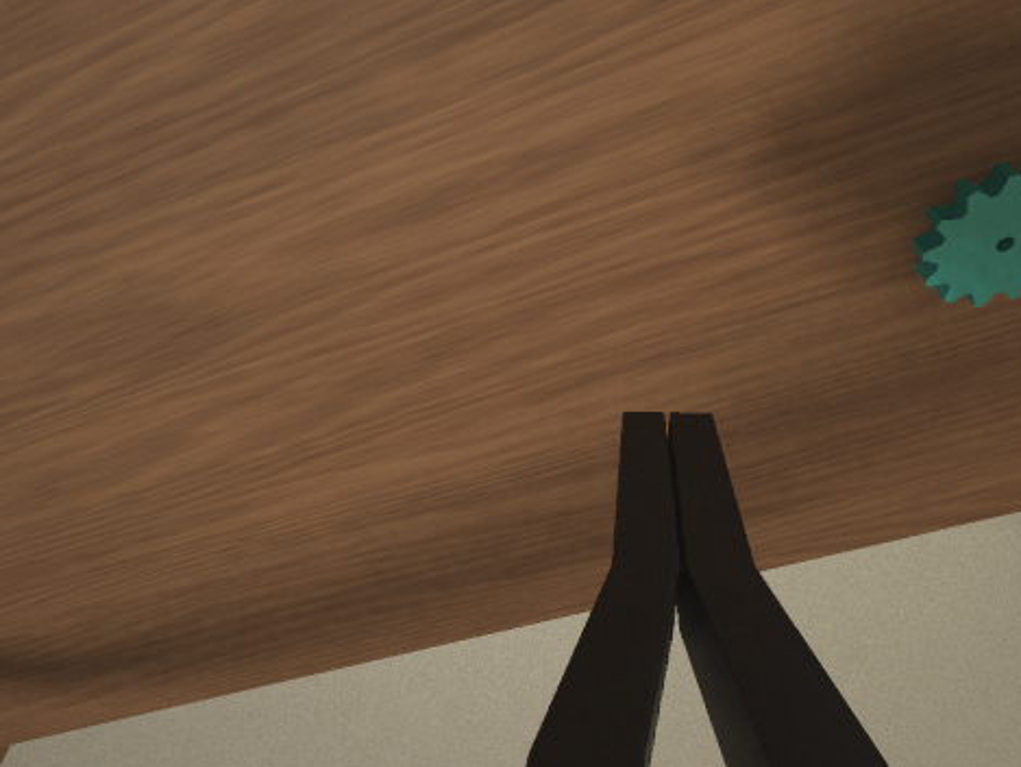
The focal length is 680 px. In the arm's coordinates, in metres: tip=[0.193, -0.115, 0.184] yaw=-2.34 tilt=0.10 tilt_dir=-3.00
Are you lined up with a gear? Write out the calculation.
Gear: at (1002, 232)
Where the gripper would land: (611, 158)
Offset right in the image ≈ 0.122 m
Offset up in the image ≈ -0.027 m
Image right, in the arm's axes = (cos(yaw), sin(yaw)) = (cos(-2.34), sin(-2.34)) = (-0.696, -0.718)
Image up, in the arm's axes = (-sin(yaw), cos(yaw)) = (0.718, -0.696)
Move = offset right * image right + offset up * image up = 0.122 * (-0.696, -0.718) + (-0.027) * (0.718, -0.696) = (-0.104, -0.069) m
Goal = tip + move = (0.193, -0.115) + (-0.104, -0.069) = (0.089, -0.184) m
Length of the move = sqrt((-0.104)^2 + (-0.069)^2) = 0.125 m
Lined up (within 0.02 m)? 0.125 >= 0.02, so no
